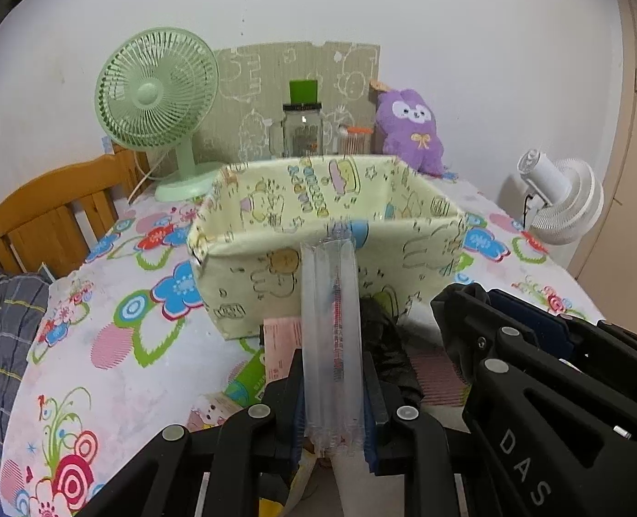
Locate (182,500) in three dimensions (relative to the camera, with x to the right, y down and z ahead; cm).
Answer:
(-3.4, 5.6, 4.3)

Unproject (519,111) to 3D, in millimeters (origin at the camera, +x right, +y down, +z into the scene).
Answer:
(583, -455, 593)

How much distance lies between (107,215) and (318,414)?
77.8 cm

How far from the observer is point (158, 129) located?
1.181 feet

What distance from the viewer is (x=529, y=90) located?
0.547 metres

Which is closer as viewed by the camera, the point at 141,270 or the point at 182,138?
the point at 141,270

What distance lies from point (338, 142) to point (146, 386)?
1.837 ft

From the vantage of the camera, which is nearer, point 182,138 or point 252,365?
point 252,365

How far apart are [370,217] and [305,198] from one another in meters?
0.081

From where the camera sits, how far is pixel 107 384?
0.176m

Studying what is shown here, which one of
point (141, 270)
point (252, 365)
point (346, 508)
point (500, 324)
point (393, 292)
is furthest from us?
point (141, 270)

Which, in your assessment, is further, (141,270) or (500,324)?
(141,270)

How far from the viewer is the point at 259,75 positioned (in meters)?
0.515

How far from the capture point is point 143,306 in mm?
254

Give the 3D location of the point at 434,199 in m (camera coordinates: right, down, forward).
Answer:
(0.096, -0.051, 0.219)

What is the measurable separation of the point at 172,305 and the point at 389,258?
21.0cm

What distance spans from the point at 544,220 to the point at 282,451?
0.843 meters

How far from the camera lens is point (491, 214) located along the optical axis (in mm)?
404

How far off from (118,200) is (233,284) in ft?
2.174

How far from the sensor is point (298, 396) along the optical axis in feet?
0.267

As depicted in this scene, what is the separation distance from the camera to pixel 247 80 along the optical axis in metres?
0.517

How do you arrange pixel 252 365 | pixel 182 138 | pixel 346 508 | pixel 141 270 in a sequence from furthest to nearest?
1. pixel 182 138
2. pixel 141 270
3. pixel 252 365
4. pixel 346 508

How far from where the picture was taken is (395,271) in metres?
0.195
